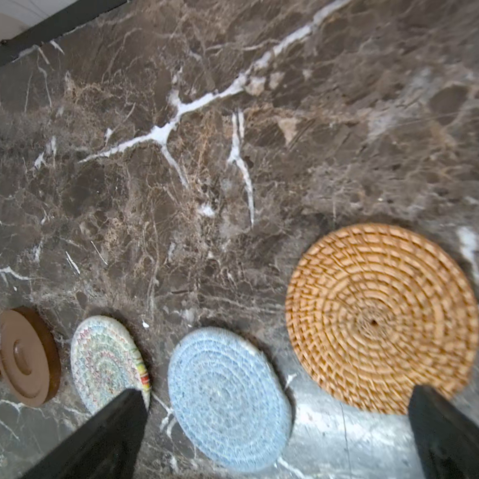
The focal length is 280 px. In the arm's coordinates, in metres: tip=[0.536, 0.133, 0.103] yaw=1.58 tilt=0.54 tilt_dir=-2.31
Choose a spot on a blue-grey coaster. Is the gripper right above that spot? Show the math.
Blue-grey coaster: at (230, 403)
Where the gripper would land: (332, 319)
Gap right in the picture ≈ -0.076 m
Gap up in the picture ≈ -0.072 m
Picture right, in the arm's axes = (cos(yaw), sin(yaw)) = (cos(1.58), sin(1.58)) = (-0.009, 1.000)
Picture up, in the arm's axes = (-sin(yaw), cos(yaw)) = (-1.000, -0.009)
Move = gap right × picture right + gap up × picture up = -0.076 × (-0.009, 1.000) + (-0.072) × (-1.000, -0.009) = (0.073, -0.075) m
Goal = tip + move = (0.536, 0.133) + (0.073, -0.075) = (0.609, 0.058) m
Distance to move = √(0.073² + (-0.075)²) = 0.105 m
Lined up (within 0.02 m)? 0.105 ≥ 0.02, so no
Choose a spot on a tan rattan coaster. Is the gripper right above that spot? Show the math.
Tan rattan coaster: at (383, 322)
Where the gripper would land: (332, 319)
Gap right in the picture ≈ 0.029 m
Gap up in the picture ≈ 0.003 m
Picture right, in the arm's axes = (cos(yaw), sin(yaw)) = (cos(1.58), sin(1.58)) = (-0.009, 1.000)
Picture up, in the arm's axes = (-sin(yaw), cos(yaw)) = (-1.000, -0.009)
Move = gap right × picture right + gap up × picture up = 0.029 × (-0.009, 1.000) + 0.003 × (-1.000, -0.009) = (-0.003, 0.029) m
Goal = tip + move = (0.536, 0.133) + (-0.003, 0.029) = (0.533, 0.162) m
Distance to move = √((-0.003)² + 0.029²) = 0.029 m
Lined up (within 0.02 m)? 0.029 ≥ 0.02, so no
